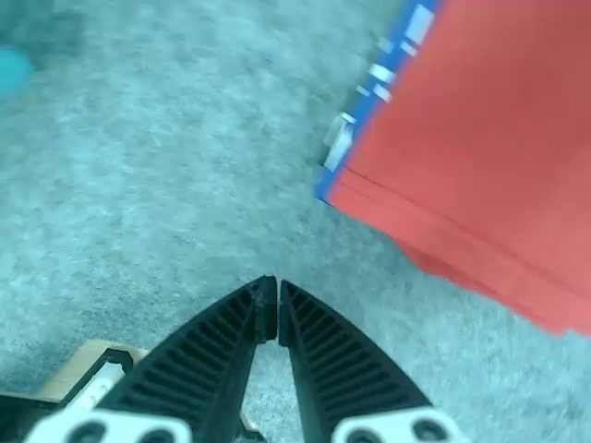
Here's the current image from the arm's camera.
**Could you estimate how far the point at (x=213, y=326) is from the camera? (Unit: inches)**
4.3 in

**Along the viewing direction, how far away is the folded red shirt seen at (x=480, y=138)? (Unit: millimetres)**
173 mm

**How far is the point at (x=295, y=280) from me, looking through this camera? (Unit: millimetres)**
246 mm

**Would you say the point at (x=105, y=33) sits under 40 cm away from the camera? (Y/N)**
Y

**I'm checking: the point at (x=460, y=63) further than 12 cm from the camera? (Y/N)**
Y

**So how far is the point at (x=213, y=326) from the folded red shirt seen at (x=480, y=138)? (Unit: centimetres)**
13.1 cm

